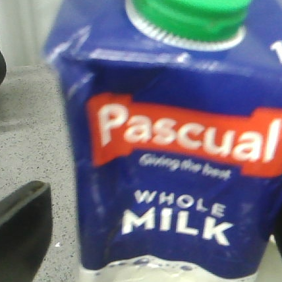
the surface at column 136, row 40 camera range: 3.1 inches
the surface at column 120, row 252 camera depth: 4.6 inches
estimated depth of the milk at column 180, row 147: 3.5 inches
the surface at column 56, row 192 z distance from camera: 11.9 inches
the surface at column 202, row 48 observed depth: 3.1 inches
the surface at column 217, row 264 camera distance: 4.6 inches
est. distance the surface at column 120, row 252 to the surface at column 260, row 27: 3.4 inches
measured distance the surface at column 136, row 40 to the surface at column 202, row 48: 0.7 inches
